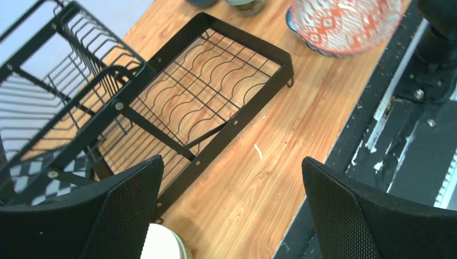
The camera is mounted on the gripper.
the dish rack at (113, 109) fingertip range: 6.3 inches
